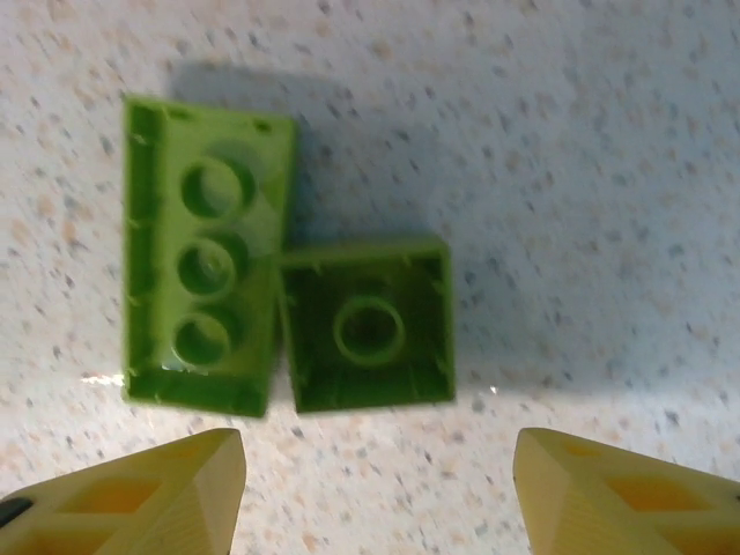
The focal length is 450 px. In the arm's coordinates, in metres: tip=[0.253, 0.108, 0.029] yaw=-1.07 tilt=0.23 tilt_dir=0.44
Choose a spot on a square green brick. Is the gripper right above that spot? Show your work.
Square green brick: at (368, 326)
Where the gripper would land: (376, 400)
Gap right in the picture ≈ -0.001 m
Gap up in the picture ≈ 0.025 m
Picture right, in the arm's axes = (cos(yaw), sin(yaw)) = (cos(-1.07), sin(-1.07)) = (0.480, -0.877)
Picture up, in the arm's axes = (-sin(yaw), cos(yaw)) = (0.877, 0.480)
Move = gap right × picture right + gap up × picture up = -0.001 × (0.480, -0.877) + 0.025 × (0.877, 0.480) = (0.021, 0.013) m
New position = tip + move = (0.253, 0.108) + (0.021, 0.013) = (0.274, 0.121) m
Length of the move = √(0.021² + 0.013²) = 0.025 m
Lined up (within 0.02 m)? 0.025 ≥ 0.02, so no
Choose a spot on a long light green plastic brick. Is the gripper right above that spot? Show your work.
Long light green plastic brick: at (207, 301)
Where the gripper would land: (376, 400)
Gap right in the picture ≈ -0.037 m
Gap up in the picture ≈ 0.028 m
Picture right, in the arm's axes = (cos(yaw), sin(yaw)) = (cos(-1.07), sin(-1.07)) = (0.480, -0.877)
Picture up, in the arm's axes = (-sin(yaw), cos(yaw)) = (0.877, 0.480)
Move = gap right × picture right + gap up × picture up = -0.037 × (0.480, -0.877) + 0.028 × (0.877, 0.480) = (0.007, 0.046) m
New position = tip + move = (0.253, 0.108) + (0.007, 0.046) = (0.260, 0.154) m
Length of the move = √(0.007² + 0.046²) = 0.047 m
Lined up (within 0.02 m)? 0.047 ≥ 0.02, so no
